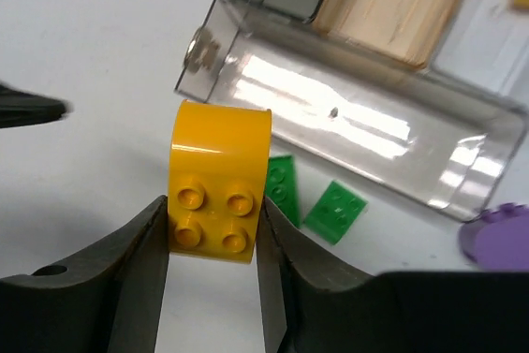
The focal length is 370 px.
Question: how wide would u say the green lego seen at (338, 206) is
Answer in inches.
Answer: around 1.2 in

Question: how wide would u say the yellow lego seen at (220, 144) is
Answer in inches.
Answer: around 1.2 in

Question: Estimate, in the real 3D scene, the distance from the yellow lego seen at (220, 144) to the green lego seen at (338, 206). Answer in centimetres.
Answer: around 19.7 cm

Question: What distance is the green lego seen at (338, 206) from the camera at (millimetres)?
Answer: around 292 mm

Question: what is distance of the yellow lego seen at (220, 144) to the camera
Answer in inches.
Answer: around 4.8 in

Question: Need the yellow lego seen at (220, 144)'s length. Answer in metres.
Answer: around 0.055 m

